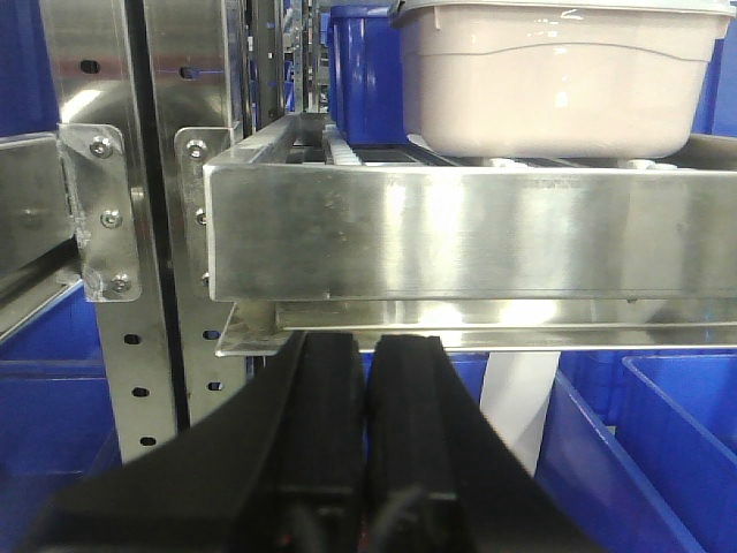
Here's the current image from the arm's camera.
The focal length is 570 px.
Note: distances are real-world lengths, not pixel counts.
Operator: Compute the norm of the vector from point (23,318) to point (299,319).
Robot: around 17.5 centimeters
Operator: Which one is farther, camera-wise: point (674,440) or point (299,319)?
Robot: point (674,440)
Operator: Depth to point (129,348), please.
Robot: around 43.3 centimeters
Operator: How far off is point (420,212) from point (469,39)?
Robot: around 27.4 centimeters
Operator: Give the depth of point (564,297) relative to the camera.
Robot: around 30.6 centimeters
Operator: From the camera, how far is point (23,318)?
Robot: around 34.8 centimeters
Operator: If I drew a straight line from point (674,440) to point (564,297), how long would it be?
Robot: around 65.8 centimeters
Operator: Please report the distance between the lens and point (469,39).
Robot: around 49.2 centimeters
